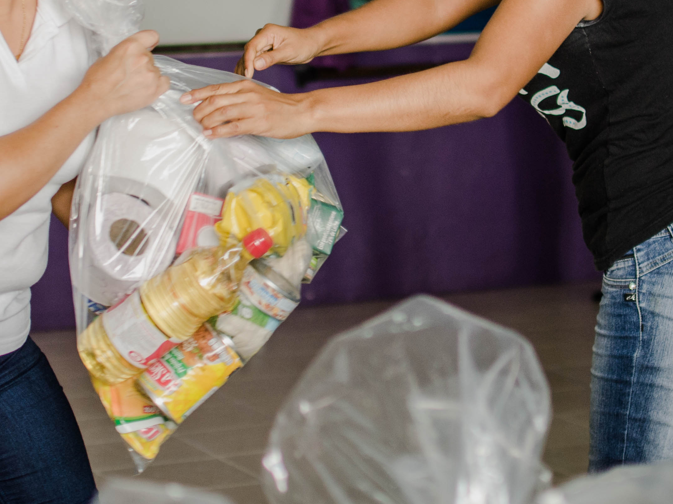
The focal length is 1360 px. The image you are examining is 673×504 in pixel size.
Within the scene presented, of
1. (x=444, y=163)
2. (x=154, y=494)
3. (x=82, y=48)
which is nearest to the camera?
(x=154, y=494)

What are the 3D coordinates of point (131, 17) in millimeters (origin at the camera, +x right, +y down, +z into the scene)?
(-270, -308, 1773)

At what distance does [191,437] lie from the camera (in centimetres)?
399

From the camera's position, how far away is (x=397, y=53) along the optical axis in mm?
5784

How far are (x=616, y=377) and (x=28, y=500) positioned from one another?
0.76 metres

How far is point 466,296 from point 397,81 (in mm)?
4308

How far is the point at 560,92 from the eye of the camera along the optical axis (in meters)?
1.75

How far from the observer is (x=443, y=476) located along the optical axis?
104cm

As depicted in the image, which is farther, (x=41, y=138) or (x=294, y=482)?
(x=41, y=138)

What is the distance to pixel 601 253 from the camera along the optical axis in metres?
1.79

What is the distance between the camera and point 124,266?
5.50ft

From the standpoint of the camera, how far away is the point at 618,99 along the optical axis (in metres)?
1.73

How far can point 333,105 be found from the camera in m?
1.63

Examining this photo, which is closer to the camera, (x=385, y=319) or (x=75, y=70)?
(x=385, y=319)

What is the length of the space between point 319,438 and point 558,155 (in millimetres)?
4990

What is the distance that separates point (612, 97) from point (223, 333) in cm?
58

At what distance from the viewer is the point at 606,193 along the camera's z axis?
1.77 m

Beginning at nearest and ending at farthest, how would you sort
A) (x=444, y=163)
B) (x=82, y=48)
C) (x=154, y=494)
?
1. (x=154, y=494)
2. (x=82, y=48)
3. (x=444, y=163)

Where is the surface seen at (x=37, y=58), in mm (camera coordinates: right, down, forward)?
(-368, -238, 1665)

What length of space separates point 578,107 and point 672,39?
149mm

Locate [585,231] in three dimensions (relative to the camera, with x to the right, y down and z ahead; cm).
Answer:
(34, -3, 186)

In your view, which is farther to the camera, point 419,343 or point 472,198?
point 472,198

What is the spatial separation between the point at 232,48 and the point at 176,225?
3.94 meters
